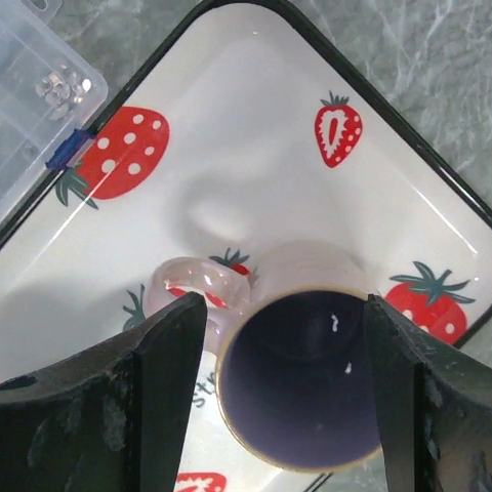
To reach the strawberry tray near [252, 153], the hand has to go left.
To be level with the strawberry tray near [252, 153], the gripper must still advance 5.6 in.
The distance from the fingertips to the cup near [303, 435] is 3.6 in.
